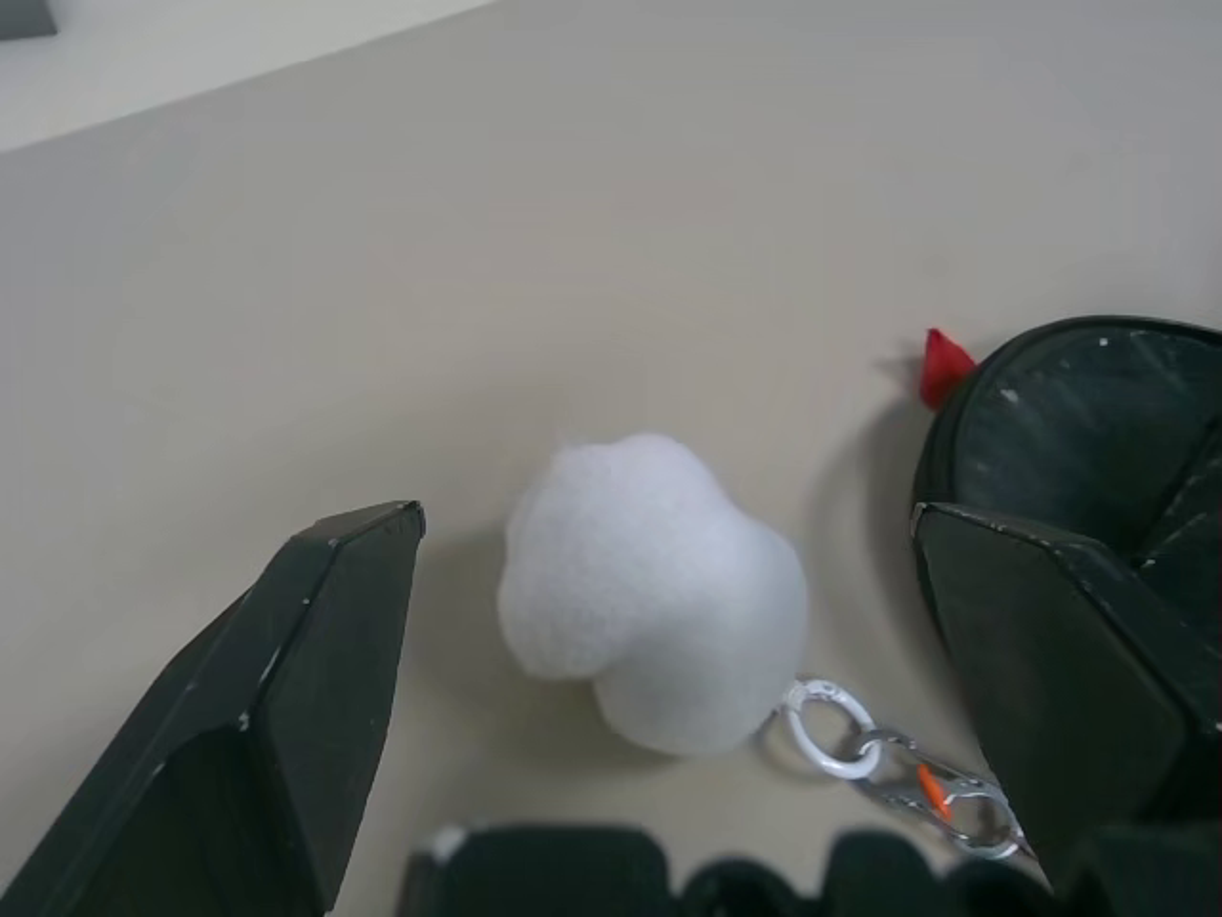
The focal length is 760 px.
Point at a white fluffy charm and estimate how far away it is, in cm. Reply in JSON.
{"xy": [646, 591], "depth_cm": 12.3}
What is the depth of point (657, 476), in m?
0.132
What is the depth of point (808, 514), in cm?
18.9
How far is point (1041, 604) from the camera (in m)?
0.076
